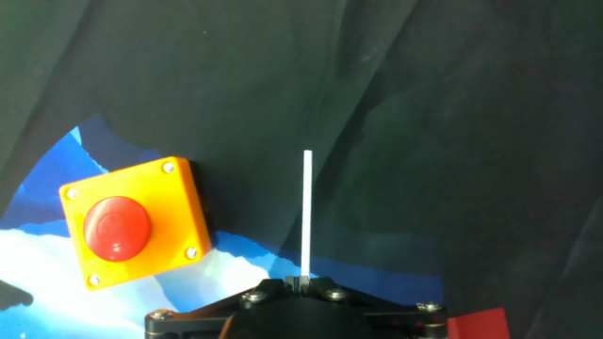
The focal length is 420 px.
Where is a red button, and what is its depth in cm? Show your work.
Location: (118, 220)
Opposite edges: (84, 229), (150, 229)
Span in pixels = 150 - 84 = 66 px
Real span: about 3.7 cm
Distance from the camera = focal length * real span / span in pixels = 420 * 3.7 / 66 = 23.5 cm
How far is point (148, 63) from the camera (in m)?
0.341
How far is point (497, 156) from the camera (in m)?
0.347
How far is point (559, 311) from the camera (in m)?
0.345
